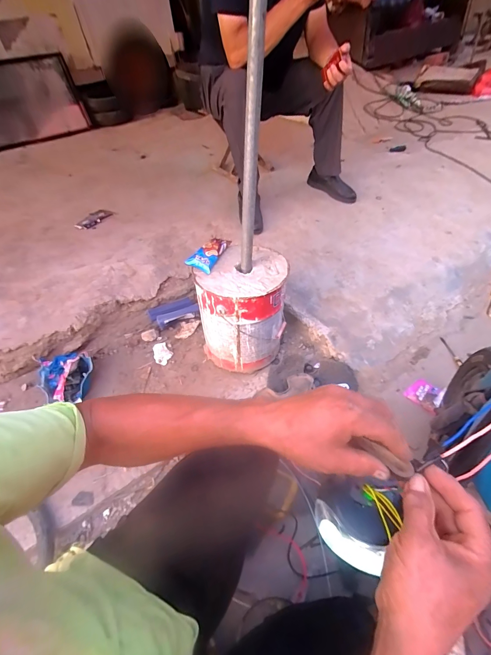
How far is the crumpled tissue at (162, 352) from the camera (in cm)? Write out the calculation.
Edges: (163, 341), (163, 366)
True span ≈ 9.4 cm
Apparent span = 366 - 341 = 25 px
Focal length ≈ 300 px
Depth = focal length * true span / apparent span = 300 * 9.4 / 25 = 112.8 cm
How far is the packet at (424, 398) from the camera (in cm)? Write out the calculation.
Edges: (406, 389), (439, 406)
True span ≈ 11.9 cm
Apparent span = sqrt((439 - 406)^2 + (406 - 389)^2) = 37 px
Depth = focal length * true span / apparent span = 300 * 11.9 / 37 = 96.5 cm
